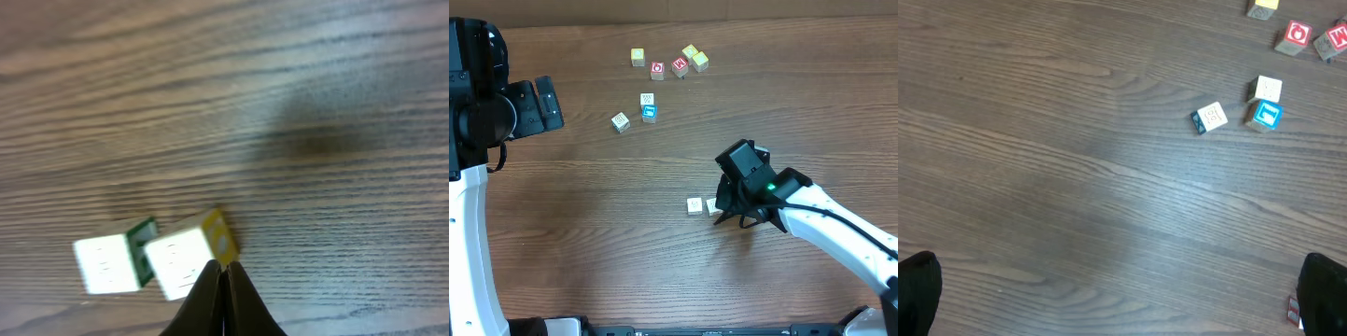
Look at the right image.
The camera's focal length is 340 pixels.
Is the whitish block at 1268,88 on the left or right of the gripper as seen in the photo? Reply in plain English. -> Relative to my fingers, the whitish block at 1268,88 is on my right.
Is the blue-faced block at 1264,116 on the left or right of the gripper as seen in the photo? Reply in plain English. -> Relative to my fingers, the blue-faced block at 1264,116 is on my right.
In gripper-forward terms, how far away is the blue-faced block at 1264,116 from the tips, in inches? Reply in plain English. -> Ignoring sideways offset, the blue-faced block at 1264,116 is ahead of the fingertips along the gripper's axis by 13.1 inches.
Looking down the gripper's axis, how far ahead of the tips is the whitish block at 1268,88, in inches? Reply in plain English. -> In the gripper's forward direction, the gap from the tips to the whitish block at 1268,88 measures 13.9 inches.
